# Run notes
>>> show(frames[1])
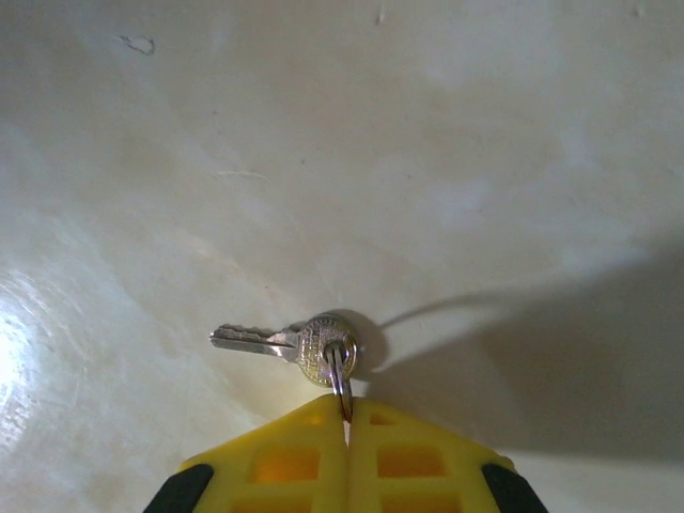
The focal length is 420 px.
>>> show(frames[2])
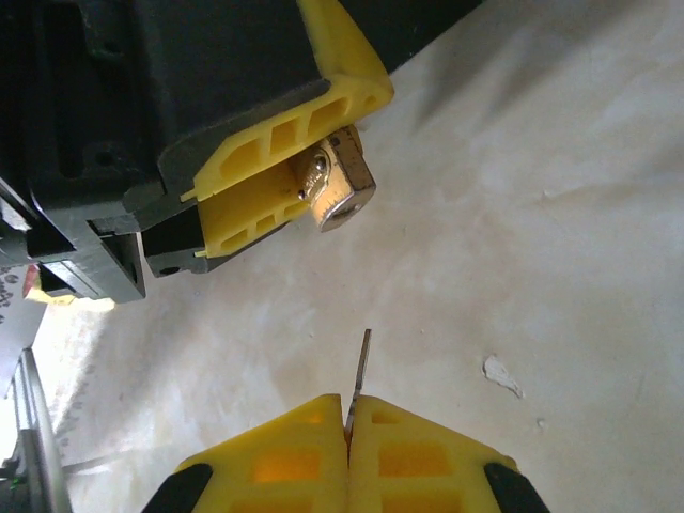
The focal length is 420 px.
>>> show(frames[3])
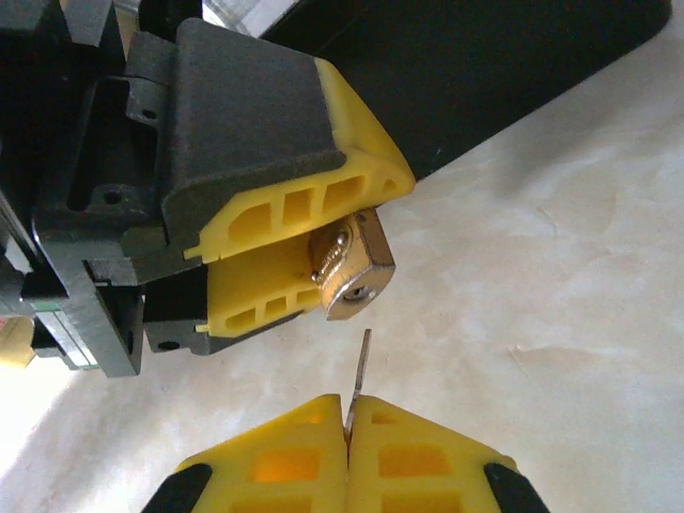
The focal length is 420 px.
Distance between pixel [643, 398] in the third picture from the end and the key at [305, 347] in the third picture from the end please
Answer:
approximately 6.8 cm
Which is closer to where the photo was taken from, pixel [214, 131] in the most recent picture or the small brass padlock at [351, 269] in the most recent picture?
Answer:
pixel [214, 131] in the most recent picture
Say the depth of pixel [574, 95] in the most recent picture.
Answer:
approximately 15.2 cm
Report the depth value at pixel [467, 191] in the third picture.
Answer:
approximately 16.2 cm
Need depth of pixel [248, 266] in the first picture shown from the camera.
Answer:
approximately 9.1 cm
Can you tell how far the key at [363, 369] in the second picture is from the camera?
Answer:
approximately 13.3 cm
